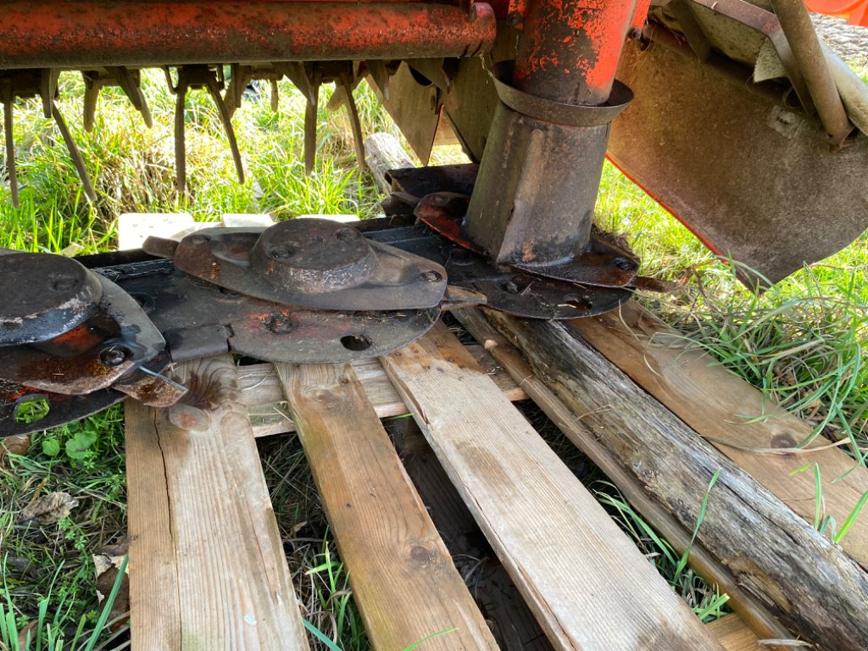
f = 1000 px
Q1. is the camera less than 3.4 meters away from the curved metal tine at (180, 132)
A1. yes

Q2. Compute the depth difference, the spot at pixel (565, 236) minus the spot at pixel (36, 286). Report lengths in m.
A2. around 0.26 meters

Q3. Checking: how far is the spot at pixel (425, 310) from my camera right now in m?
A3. around 1.32 meters

